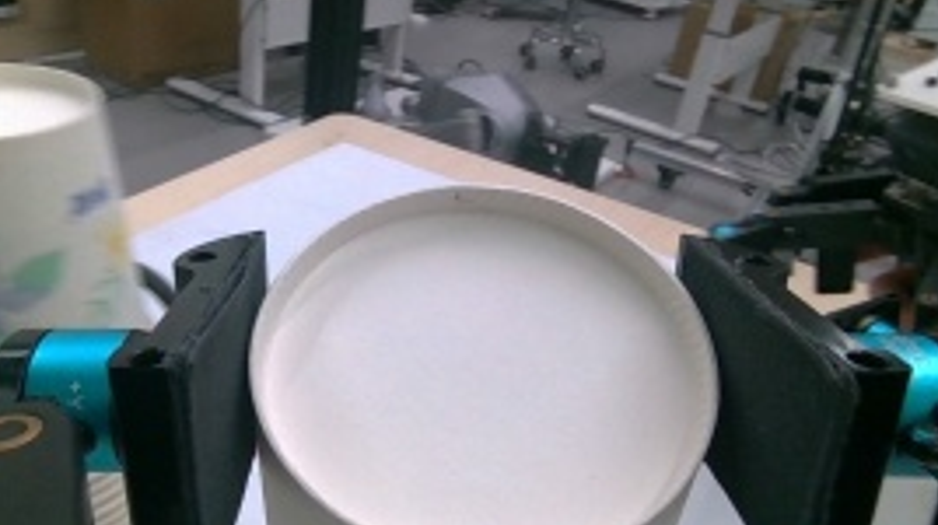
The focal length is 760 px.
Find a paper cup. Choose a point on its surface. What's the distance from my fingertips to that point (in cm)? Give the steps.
Where the fingertips would meet: pixel (472, 326), depth ≈ 11.2 cm
Paper cup: pixel (484, 442), depth ≈ 8.3 cm
Ahead = object depth − fingertip depth = 8.3 − 11.2 = -2.9 cm
Right of the fingertips ≈ -0.1 cm
Down from the fingertips ≈ 1.1 cm
Straight-line distance = √(ahead² + right² + down²) = √((-2.9)² + (-0.1)² + 1.1²) = 3.1 cm
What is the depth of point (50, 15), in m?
2.726
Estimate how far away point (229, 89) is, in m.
2.650
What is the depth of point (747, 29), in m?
3.210
